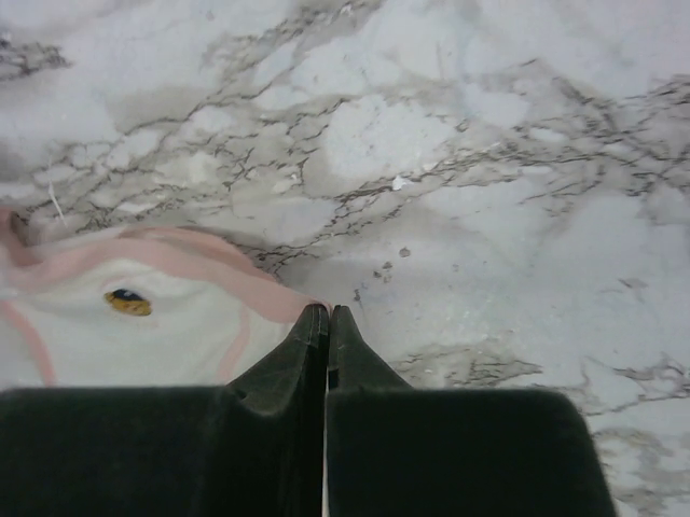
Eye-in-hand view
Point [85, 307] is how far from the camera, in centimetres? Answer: 21.7 centimetres
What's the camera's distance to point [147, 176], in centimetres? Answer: 23.3 centimetres
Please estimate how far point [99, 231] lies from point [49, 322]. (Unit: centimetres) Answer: 5.5 centimetres
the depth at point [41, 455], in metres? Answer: 0.030 metres
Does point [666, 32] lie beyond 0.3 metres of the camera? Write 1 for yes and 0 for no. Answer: 0
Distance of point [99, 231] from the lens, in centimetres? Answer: 23.7 centimetres
